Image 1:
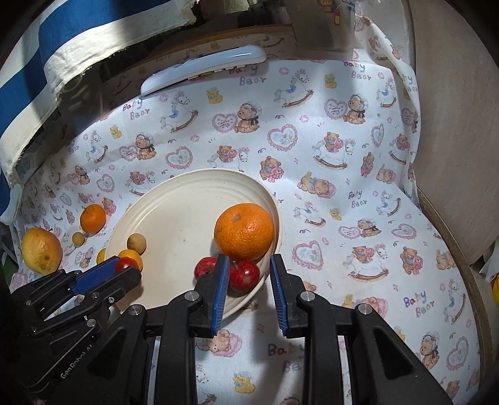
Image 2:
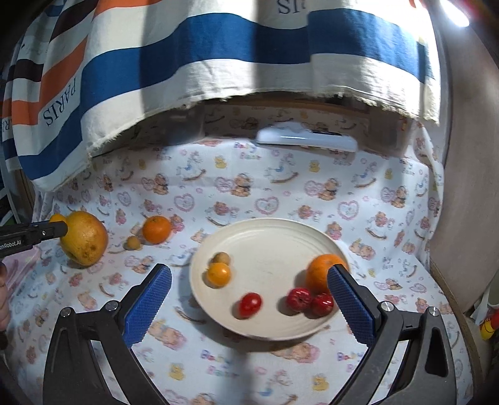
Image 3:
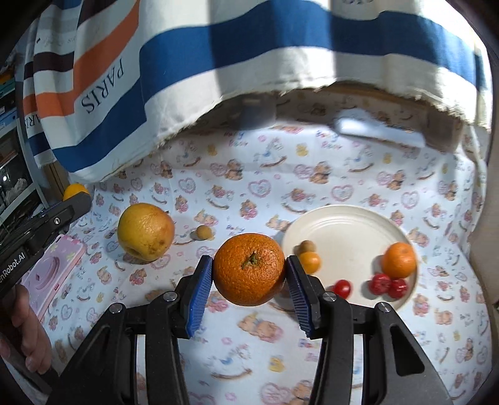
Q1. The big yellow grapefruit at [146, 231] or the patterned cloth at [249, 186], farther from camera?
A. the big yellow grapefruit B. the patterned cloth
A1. B

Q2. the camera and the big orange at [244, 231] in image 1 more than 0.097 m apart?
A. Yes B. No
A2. A

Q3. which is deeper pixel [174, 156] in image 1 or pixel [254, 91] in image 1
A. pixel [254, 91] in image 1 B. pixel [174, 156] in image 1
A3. B

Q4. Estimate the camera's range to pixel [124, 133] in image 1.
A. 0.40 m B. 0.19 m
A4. B

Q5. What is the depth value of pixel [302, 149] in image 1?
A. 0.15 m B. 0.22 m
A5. B

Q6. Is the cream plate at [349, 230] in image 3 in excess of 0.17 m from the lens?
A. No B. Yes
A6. B

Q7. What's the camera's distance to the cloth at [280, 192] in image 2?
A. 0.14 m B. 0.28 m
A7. B

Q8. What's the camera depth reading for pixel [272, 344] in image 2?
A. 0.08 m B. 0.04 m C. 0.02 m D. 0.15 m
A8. D

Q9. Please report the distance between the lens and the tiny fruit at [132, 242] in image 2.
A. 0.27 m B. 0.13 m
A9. A

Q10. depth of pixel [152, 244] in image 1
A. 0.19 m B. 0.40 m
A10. A

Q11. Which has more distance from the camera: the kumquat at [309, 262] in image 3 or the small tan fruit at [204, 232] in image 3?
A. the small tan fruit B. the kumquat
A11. A

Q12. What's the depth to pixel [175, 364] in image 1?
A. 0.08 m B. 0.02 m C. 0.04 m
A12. C

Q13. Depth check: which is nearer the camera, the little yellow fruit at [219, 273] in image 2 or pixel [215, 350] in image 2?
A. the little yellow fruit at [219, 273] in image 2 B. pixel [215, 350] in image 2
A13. B

